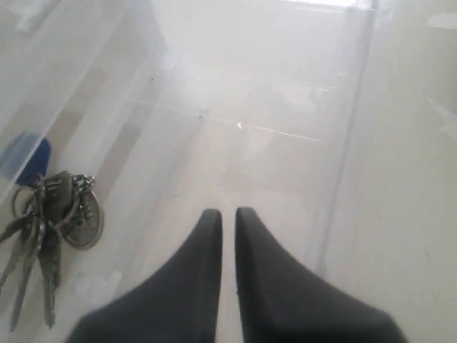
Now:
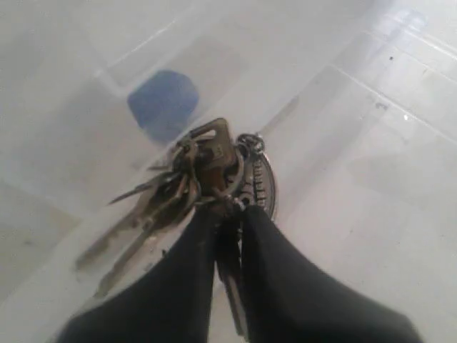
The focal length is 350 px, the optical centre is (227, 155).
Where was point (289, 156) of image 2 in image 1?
[172, 187]
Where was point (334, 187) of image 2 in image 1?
[210, 200]
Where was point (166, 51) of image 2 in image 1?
[50, 132]
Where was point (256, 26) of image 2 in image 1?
[121, 91]
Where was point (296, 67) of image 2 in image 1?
[161, 116]
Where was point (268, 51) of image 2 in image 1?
[136, 109]
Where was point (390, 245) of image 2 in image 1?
hidden
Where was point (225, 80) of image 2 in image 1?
[106, 142]
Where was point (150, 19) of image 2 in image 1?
[28, 108]
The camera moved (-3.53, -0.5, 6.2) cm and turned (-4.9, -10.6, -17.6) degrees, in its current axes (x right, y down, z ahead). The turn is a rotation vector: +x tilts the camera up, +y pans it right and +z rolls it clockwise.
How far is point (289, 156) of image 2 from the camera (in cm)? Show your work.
In image 1: (172, 187)
Lens distortion: small
Corrected for the turn = (172, 187) rotated by (4.9, 10.6, 17.6) degrees = (234, 149)
Disparity in x = 234 - 289 = -55 px
Pixels from centre = 234 - 227 = 7 px
Depth = (focal length · move right - pixels from centre · move ahead) / disparity = (350 · (-3.53) - 7 · 6.2) / (-55) = (-1235.5 - 43.4) / (-55) = -1278.9 / (-55) = 23.3 cm
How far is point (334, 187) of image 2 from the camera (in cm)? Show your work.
In image 1: (210, 200)
Lens distortion: small
Corrected for the turn = (210, 200) rotated by (4.9, 10.6, 17.6) degrees = (266, 173)
Disparity in x = 266 - 334 = -68 px
Pixels from centre = 266 - 227 = 39 px
Depth = (focal length · move right - pixels from centre · move ahead) / disparity = (350 · (-3.53) - 39 · 6.2) / (-68) = (-1235.5 - 241.8) / (-68) = -1477.3 / (-68) = 21.7 cm
